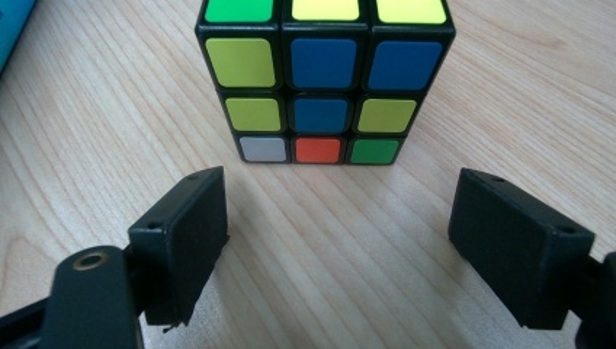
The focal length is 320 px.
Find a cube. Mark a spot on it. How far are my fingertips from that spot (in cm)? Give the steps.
Where the fingertips would meet: pixel (332, 198), depth ≈ 11.2 cm
Cube: pixel (324, 80), depth ≈ 6.9 cm
Forward = object depth − fingertip depth = 6.9 − 11.2 = -4.3 cm
Right of the fingertips ≈ -0.5 cm
Down from the fingertips ≈ -2.9 cm
Total distance = √(forward² + right² + down²) = √((-4.3)² + (-0.5)² + (-2.9)²) = 5.2 cm
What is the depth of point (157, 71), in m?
0.14
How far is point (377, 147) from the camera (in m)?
0.09
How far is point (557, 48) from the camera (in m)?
0.14
